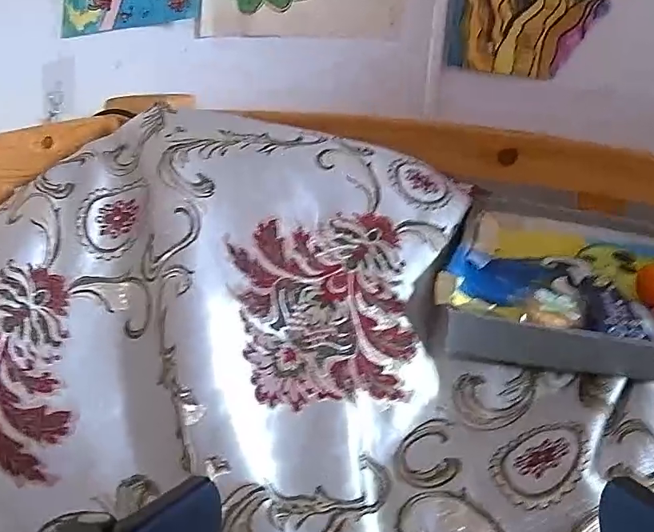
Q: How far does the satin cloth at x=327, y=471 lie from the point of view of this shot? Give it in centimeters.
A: ~33.4 centimeters
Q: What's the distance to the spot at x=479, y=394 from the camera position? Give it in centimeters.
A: ~41.4 centimeters
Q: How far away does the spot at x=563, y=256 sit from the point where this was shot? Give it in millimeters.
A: ~571 millimeters
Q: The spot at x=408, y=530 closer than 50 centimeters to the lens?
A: yes
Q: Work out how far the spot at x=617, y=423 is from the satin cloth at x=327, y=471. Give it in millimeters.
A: ~198 millimeters
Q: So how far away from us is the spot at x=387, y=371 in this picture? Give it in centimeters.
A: ~41.1 centimeters
